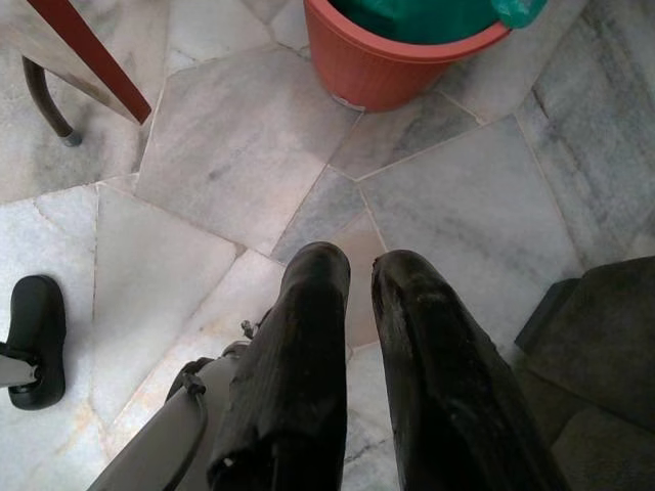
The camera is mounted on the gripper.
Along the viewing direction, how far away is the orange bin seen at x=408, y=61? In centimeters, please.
38.1 centimeters.
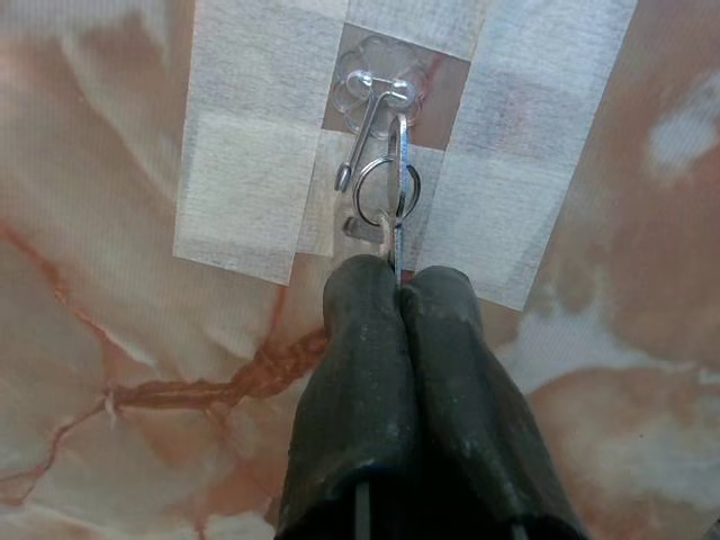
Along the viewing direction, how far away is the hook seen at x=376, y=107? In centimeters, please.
11.1 centimeters.
